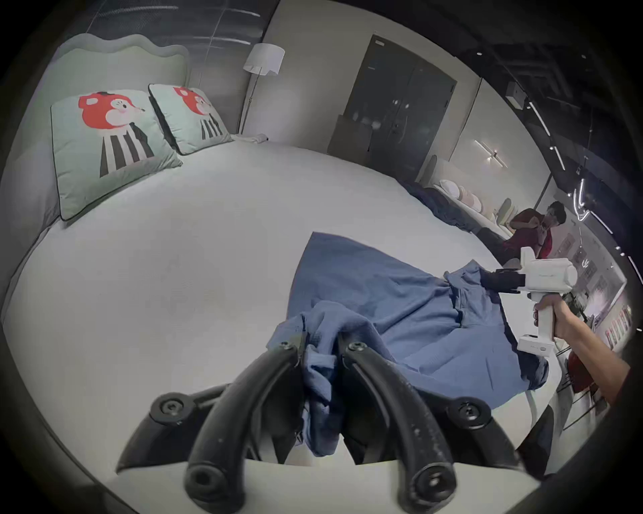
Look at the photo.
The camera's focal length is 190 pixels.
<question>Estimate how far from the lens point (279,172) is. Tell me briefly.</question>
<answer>Close to 58.2 centimetres.</answer>
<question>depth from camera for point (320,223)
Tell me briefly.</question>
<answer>Roughly 38.4 centimetres from the viewpoint.</answer>
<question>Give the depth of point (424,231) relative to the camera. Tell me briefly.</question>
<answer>About 54.8 centimetres.</answer>
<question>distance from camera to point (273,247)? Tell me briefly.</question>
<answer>Somewhere near 28.7 centimetres.</answer>
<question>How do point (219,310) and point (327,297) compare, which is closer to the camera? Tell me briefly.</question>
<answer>Point (219,310) sits closer.</answer>
